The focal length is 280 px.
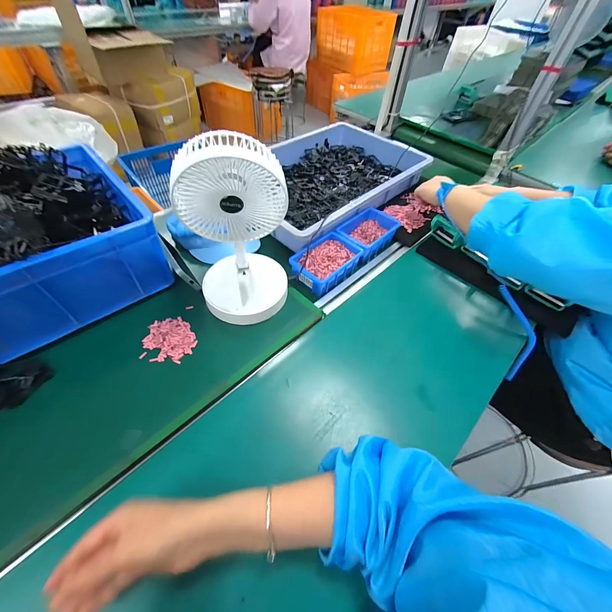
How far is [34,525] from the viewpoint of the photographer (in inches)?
12.90

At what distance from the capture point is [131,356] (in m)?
0.46

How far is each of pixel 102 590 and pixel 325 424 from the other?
0.29 m

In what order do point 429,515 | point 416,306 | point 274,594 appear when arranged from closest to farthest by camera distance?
point 429,515, point 274,594, point 416,306

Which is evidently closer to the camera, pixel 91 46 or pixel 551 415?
pixel 551 415

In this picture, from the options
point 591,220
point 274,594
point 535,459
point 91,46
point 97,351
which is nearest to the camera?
point 274,594

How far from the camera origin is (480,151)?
108.7 cm

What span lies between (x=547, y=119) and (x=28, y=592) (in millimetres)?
1722

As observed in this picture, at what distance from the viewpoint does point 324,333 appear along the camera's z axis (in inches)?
21.29

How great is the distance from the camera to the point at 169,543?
26.7cm

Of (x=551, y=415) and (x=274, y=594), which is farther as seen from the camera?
(x=551, y=415)

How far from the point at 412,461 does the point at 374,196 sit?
0.61 m

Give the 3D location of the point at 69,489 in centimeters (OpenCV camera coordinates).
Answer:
(-29.5, 22.8, 35.4)

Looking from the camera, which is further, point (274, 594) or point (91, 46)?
point (91, 46)

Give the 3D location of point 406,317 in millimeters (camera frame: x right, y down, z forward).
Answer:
(209, 23, 587)

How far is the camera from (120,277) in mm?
488

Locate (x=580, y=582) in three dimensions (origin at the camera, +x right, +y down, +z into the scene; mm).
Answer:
(166, 168, 172)

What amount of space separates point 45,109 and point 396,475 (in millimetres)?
1841

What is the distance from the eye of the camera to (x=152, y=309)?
523 mm

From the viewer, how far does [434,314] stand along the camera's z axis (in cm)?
60.7

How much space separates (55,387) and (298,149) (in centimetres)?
90.4

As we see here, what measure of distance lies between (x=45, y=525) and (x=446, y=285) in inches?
30.12

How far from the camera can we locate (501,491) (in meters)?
1.01
